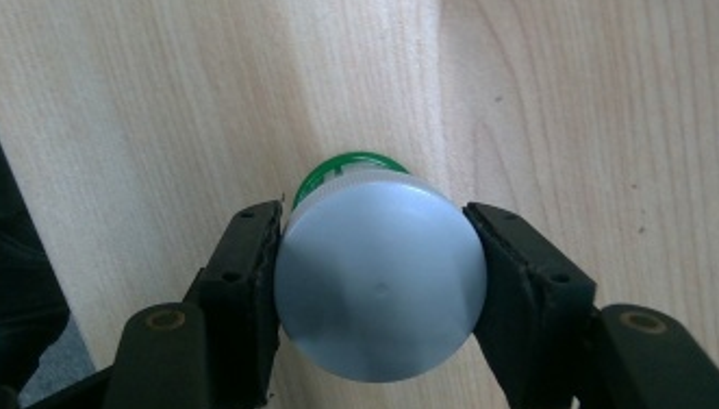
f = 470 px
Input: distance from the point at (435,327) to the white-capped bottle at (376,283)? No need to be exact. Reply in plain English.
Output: Measured in 3D, the distance from the point at (435,327) to the white-capped bottle at (376,283) is 13 millimetres.
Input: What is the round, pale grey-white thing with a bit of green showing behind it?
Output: It looks like the lid of a container that has some green on it.
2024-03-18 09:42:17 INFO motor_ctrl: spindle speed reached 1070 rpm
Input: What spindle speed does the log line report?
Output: 1070 rpm
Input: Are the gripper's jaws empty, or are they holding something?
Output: Holding something
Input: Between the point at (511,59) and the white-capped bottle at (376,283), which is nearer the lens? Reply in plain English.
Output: The white-capped bottle at (376,283) and the point at (511,59) differ in depth, and the closer of them is the white-capped bottle at (376,283).
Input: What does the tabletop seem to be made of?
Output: Light-coloured wood
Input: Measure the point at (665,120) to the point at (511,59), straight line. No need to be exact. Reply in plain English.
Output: distance from the point at (665,120) to the point at (511,59) is roughly 50 millimetres
